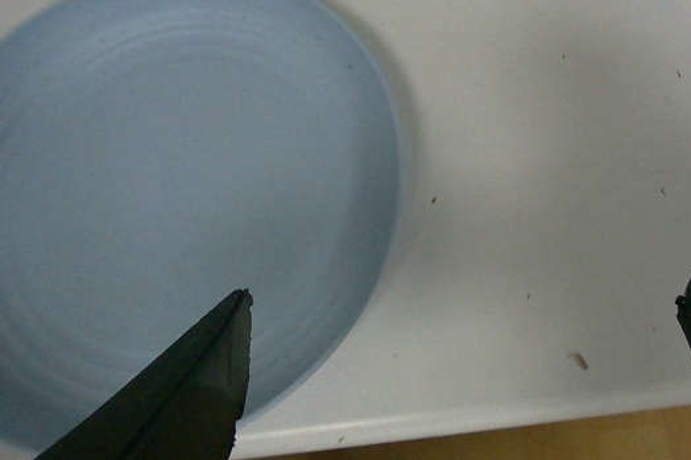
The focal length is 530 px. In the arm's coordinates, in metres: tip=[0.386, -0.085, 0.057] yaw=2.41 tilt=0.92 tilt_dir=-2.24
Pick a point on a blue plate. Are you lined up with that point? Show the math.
Blue plate: pixel (187, 132)
Going straight down, the gripper lands at: (438, 349)
Offset right in the image ≈ -0.122 m
Offset up in the image ≈ 0.099 m
Image right, in the arm's axes = (cos(yaw), sin(yaw)) = (cos(2.41), sin(2.41)) = (-0.744, 0.668)
Image up, in the arm's axes = (-sin(yaw), cos(yaw)) = (-0.668, -0.744)
Move = offset right × image right + offset up × image up = -0.122 × (-0.744, 0.668) + 0.099 × (-0.668, -0.744) = (0.025, -0.155) m
New position = tip + move = (0.386, -0.085) + (0.025, -0.155) = (0.411, -0.240) m
Length of the move = √(0.025² + (-0.155)²) = 0.157 m
Lined up (within 0.02 m)? 0.157 ≥ 0.02, so no
